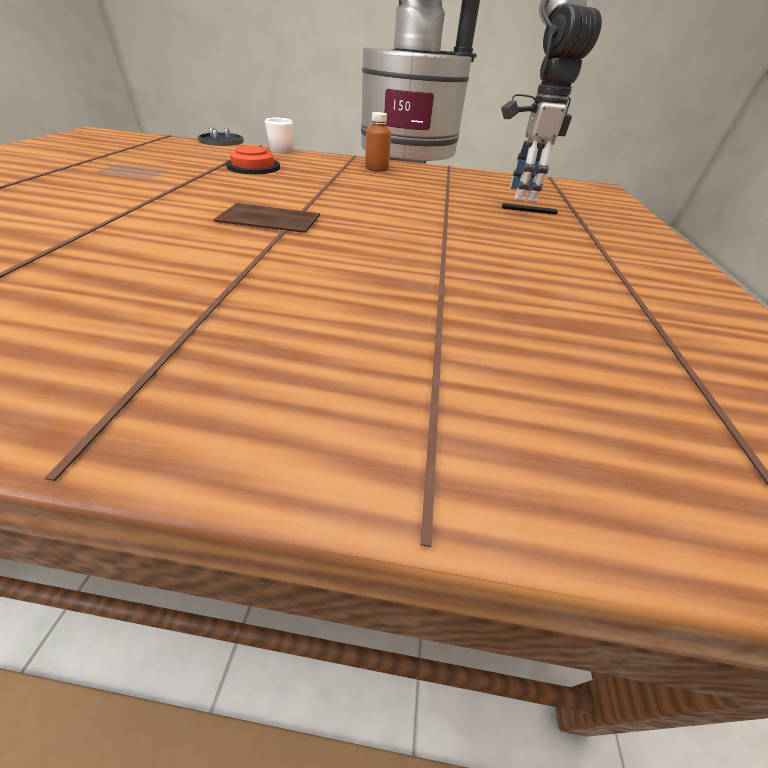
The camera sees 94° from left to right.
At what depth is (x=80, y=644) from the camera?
0.860 meters

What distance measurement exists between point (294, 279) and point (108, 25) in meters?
4.356

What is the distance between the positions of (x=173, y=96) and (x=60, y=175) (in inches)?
136.99

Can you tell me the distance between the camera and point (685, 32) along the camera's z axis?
8.436 feet

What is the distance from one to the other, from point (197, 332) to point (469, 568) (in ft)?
1.284

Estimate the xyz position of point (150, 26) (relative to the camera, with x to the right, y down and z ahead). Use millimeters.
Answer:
(-1939, -2969, 2978)

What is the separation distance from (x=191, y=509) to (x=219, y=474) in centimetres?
3.3

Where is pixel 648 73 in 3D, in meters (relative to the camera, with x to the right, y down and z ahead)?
(2.020, -2.371, 2.739)

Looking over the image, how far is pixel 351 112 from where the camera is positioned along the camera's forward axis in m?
3.174

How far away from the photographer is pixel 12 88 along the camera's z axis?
242.1cm

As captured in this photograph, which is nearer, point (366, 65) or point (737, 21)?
point (366, 65)

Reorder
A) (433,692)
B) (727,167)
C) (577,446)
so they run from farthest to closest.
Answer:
(727,167) → (433,692) → (577,446)

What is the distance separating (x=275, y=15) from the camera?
2.823m

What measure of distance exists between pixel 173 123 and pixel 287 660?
445.0cm

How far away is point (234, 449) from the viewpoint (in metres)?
0.318

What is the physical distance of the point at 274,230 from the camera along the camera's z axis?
676 millimetres

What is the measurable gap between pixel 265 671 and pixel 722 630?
3.079 ft

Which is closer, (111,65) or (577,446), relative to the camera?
(577,446)

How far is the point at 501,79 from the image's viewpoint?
9.461ft

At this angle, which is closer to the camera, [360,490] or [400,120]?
[360,490]

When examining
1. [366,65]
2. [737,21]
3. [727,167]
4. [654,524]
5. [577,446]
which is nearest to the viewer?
[654,524]

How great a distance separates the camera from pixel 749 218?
2603 mm

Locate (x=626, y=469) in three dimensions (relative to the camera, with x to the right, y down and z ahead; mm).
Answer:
(223, 79, 330)
